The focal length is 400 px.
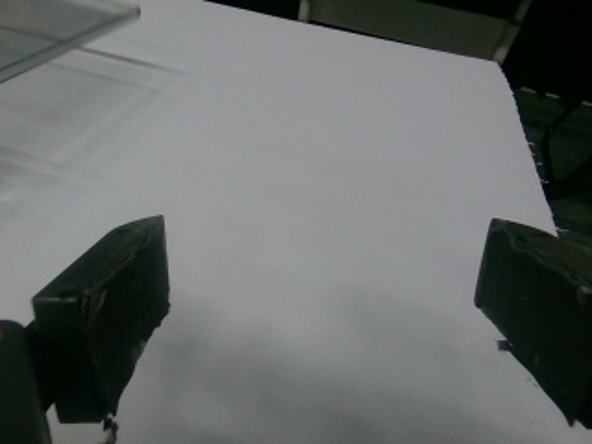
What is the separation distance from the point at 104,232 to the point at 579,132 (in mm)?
1918

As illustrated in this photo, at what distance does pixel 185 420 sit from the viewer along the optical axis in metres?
0.12

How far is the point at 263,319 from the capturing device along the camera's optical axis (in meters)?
0.14

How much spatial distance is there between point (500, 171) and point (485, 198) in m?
0.04

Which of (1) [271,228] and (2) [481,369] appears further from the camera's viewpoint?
(1) [271,228]

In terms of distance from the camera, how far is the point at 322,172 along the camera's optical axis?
8.38 inches

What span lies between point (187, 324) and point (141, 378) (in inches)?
0.89

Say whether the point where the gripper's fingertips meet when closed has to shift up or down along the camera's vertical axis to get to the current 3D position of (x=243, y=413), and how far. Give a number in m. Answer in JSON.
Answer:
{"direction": "down", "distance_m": 0.049}

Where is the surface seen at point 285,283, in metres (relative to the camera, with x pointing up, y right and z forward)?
(-0.024, -0.004, 0.156)

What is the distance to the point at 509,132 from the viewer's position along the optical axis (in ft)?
0.91

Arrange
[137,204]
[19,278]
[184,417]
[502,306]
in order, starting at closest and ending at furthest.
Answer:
[502,306] < [184,417] < [19,278] < [137,204]

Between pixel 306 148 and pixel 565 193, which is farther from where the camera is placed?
pixel 565 193

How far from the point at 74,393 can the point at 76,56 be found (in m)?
0.28

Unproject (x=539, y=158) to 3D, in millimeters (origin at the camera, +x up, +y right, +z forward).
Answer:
(222, 845, 1422)

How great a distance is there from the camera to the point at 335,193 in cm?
20.2

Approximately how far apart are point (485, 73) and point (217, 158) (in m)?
0.27

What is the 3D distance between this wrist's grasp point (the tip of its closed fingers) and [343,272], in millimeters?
55

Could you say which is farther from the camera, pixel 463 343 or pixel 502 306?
pixel 463 343

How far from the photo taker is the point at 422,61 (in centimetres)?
35.2

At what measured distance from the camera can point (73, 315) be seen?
0.193 feet

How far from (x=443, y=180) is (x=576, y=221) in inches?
47.67

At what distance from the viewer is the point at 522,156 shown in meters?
0.26

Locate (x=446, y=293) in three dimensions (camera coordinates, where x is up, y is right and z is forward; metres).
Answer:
(-0.029, 0.061, 0.166)

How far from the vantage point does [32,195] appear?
0.552 feet

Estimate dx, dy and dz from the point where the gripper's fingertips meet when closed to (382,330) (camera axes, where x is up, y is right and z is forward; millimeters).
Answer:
(-31, 26, 35)

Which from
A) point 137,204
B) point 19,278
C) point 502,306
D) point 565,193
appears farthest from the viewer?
point 565,193

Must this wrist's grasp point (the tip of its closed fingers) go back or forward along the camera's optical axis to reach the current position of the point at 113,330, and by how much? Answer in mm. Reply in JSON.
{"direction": "back", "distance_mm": 46}
